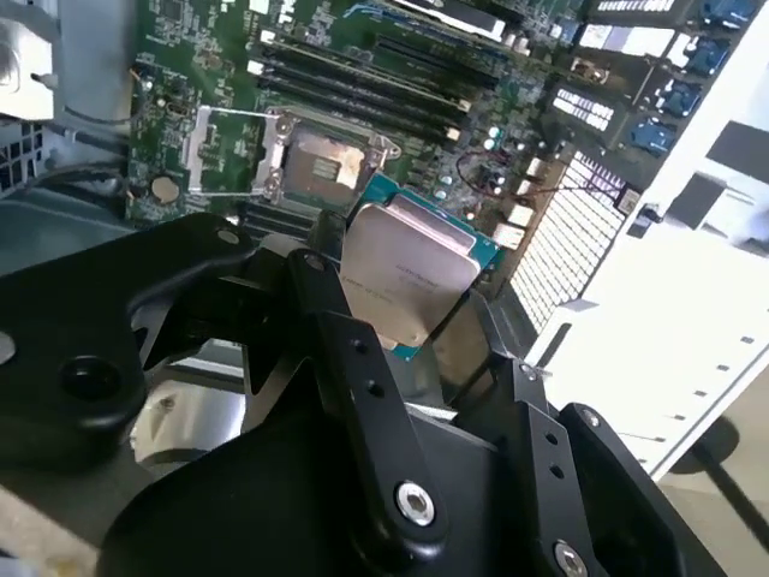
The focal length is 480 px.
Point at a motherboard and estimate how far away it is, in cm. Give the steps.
Pixel: (276, 102)
Opposite edges: (139, 107), (538, 115)
Apparent span = √((538 - 139)² + (115 - 107)²) = 399 px
Actual span ≈ 29.1 cm
Distance = focal length × actual span / apparent span = 480 × 29.1 / 399 = 35.0 cm
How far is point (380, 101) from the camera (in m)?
0.342
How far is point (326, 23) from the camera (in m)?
0.317
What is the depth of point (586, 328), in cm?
28.9
